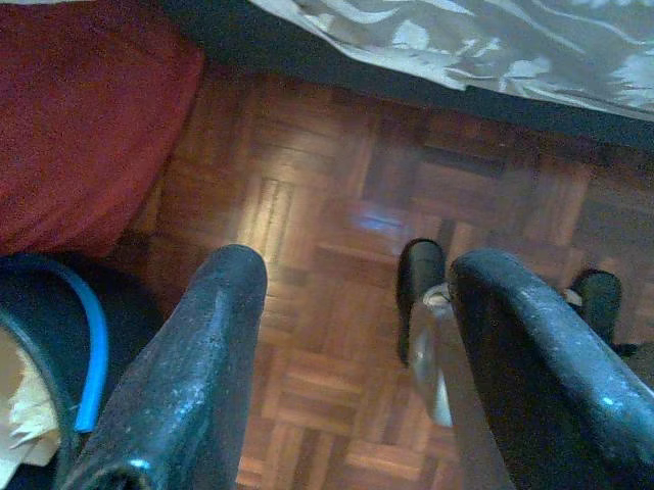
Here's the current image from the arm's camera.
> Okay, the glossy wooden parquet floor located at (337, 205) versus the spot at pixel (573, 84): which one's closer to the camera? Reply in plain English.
Between the glossy wooden parquet floor located at (337, 205) and the spot at pixel (573, 84), the one closer to the camera is the spot at pixel (573, 84).
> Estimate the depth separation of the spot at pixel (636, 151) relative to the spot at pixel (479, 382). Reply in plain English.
The front-to-back separation from the spot at pixel (479, 382) back to the spot at pixel (636, 151) is 516 millimetres.
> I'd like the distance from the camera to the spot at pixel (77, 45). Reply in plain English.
The distance between the camera and the spot at pixel (77, 45) comes out to 378 millimetres.
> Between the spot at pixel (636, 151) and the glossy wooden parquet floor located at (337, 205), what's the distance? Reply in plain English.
The segment joining the spot at pixel (636, 151) and the glossy wooden parquet floor located at (337, 205) has a length of 454 millimetres.
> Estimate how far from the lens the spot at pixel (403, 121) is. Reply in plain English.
The depth of the spot at pixel (403, 121) is 618 millimetres.
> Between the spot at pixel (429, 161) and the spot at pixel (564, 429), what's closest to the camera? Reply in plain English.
Of the spot at pixel (429, 161) and the spot at pixel (564, 429), the one in front from the camera's view is the spot at pixel (564, 429).
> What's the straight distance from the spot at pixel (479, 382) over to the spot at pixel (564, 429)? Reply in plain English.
The 3D distance between the spot at pixel (479, 382) and the spot at pixel (564, 429) comes to 30 millimetres.
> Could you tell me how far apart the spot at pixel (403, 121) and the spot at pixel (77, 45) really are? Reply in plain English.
The 3D distance between the spot at pixel (403, 121) and the spot at pixel (77, 45) comes to 421 millimetres.
